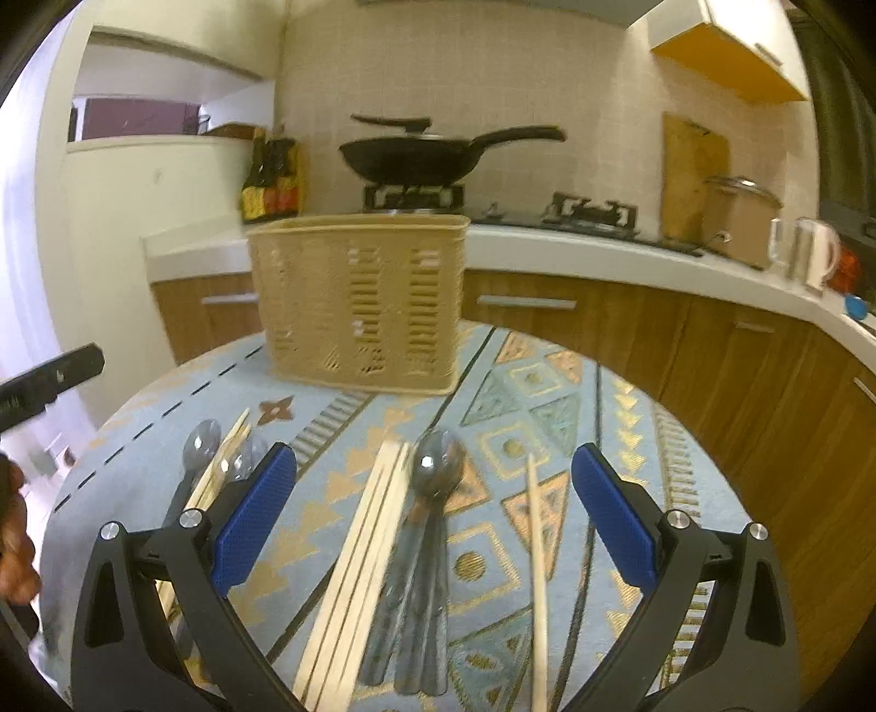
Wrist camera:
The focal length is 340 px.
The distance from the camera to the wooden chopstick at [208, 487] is 185 millimeters.
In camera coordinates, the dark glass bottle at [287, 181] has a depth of 790 millimeters.
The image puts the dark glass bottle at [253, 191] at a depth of 704 millimeters.
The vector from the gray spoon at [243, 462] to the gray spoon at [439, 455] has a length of 144 millimeters.
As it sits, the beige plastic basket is 145 millimeters tall.
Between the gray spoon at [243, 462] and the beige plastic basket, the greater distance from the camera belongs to the beige plastic basket.
